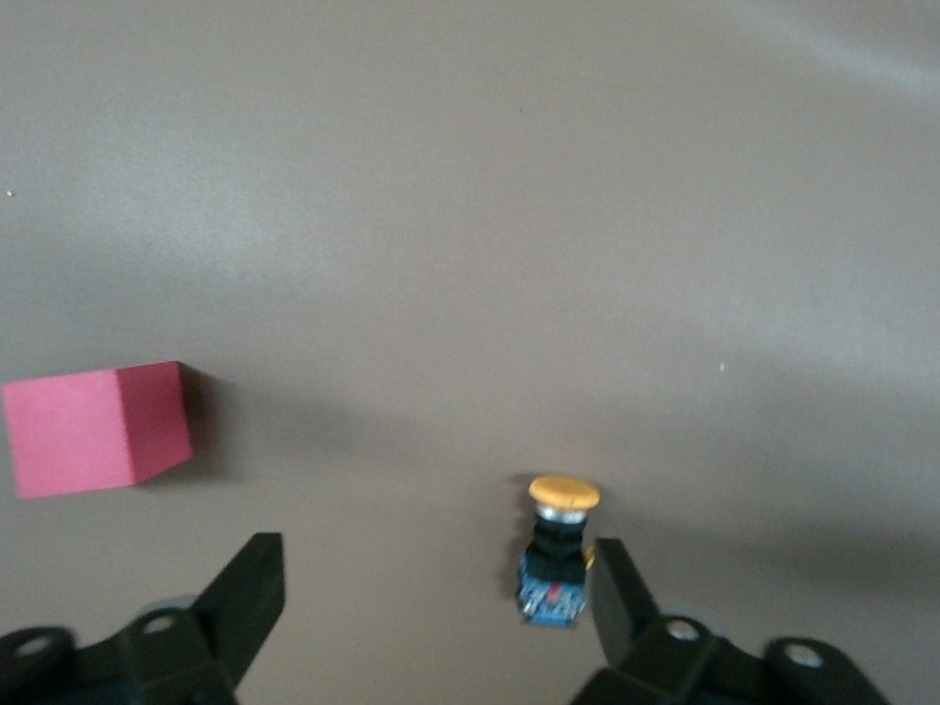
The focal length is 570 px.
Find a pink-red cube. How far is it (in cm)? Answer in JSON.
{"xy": [99, 429], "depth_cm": 27.9}
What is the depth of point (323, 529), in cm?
34.1
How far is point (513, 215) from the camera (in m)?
0.326
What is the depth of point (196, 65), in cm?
32.4
